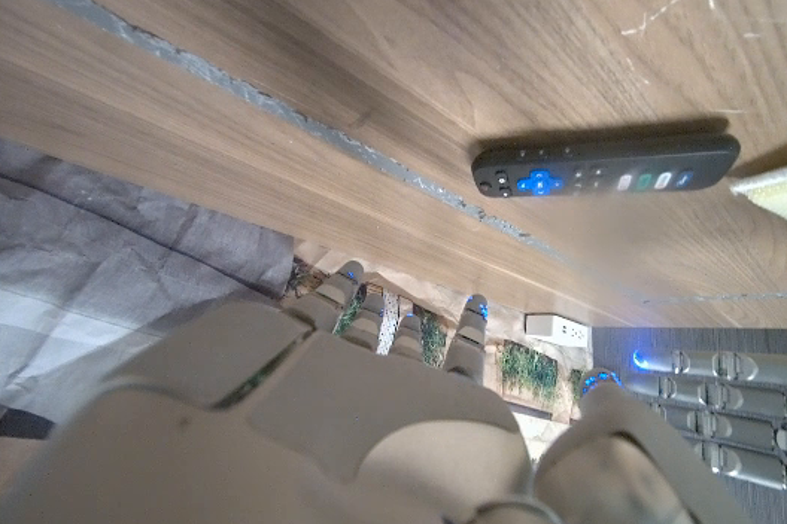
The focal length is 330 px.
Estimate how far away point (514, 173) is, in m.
0.20
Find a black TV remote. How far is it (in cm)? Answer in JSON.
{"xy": [684, 161], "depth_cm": 16.9}
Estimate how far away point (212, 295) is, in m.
0.40
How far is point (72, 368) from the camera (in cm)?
33.6
